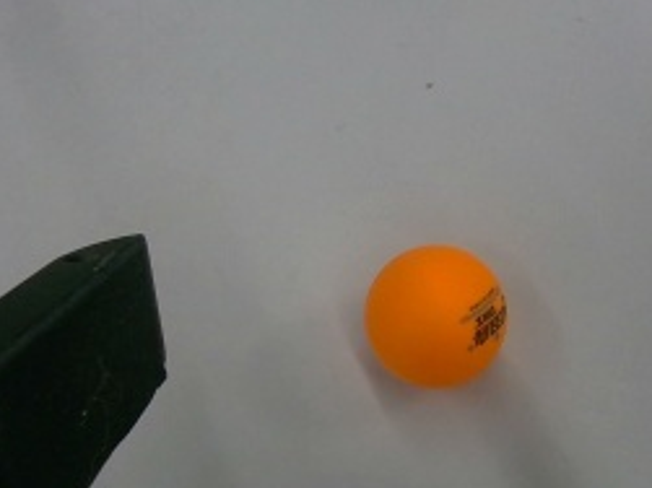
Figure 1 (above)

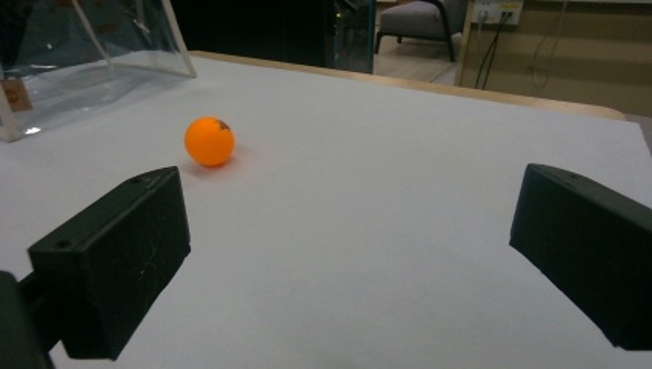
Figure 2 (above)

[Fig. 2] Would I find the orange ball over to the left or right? left
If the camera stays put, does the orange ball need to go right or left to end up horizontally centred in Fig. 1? left
